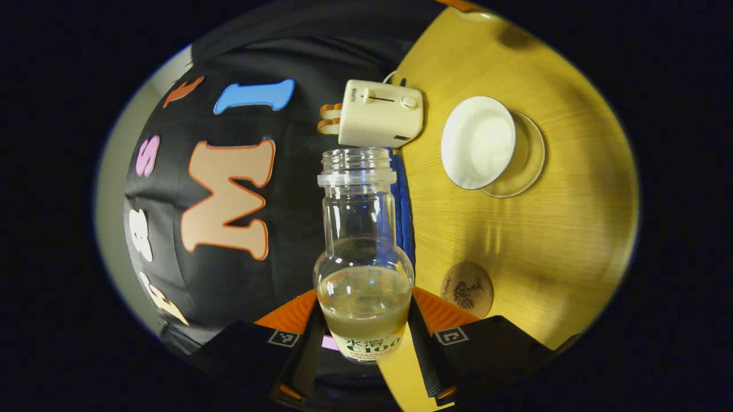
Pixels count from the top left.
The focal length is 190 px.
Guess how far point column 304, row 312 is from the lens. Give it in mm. 94
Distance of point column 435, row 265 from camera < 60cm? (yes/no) yes
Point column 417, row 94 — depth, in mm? 267
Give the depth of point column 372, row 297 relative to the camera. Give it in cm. 9
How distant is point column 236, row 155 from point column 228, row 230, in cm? 25
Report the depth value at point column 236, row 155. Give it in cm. 41
